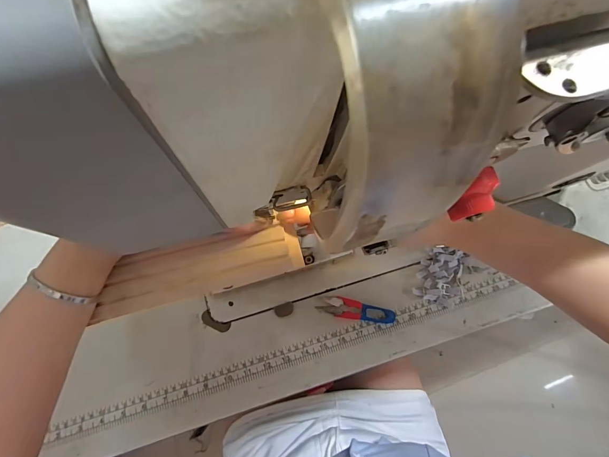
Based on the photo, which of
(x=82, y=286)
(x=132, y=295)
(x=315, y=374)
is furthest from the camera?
(x=315, y=374)

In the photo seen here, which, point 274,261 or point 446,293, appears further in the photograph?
point 446,293

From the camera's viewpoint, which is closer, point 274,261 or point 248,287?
point 274,261

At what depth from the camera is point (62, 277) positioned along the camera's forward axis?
24.7 cm

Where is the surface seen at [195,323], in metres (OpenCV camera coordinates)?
(-0.145, 0.128, 0.452)

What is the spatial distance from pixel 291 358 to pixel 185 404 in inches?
5.58

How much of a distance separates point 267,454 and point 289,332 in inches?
9.51

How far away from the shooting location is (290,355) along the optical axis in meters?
0.44

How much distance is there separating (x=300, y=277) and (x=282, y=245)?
18.0cm

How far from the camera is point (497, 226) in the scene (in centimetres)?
28.1

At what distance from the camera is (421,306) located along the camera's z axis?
46.7cm

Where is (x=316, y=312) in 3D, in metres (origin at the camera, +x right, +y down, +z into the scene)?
(0.016, 0.114, 0.462)

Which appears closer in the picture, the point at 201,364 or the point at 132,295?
the point at 132,295

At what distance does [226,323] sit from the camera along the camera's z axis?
45.4cm

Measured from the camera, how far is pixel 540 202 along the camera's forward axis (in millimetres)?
412

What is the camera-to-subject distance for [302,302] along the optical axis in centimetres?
46.5

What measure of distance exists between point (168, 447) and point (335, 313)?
103.2 centimetres

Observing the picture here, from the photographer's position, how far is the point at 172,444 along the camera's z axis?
1.12 meters

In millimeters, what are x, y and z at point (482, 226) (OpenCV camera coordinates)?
(148, -1, 283)

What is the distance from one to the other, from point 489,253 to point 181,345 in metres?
0.38

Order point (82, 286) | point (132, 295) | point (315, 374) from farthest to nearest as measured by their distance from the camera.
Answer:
point (315, 374)
point (132, 295)
point (82, 286)

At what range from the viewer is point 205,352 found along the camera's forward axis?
442mm

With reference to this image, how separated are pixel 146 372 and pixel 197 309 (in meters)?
0.10
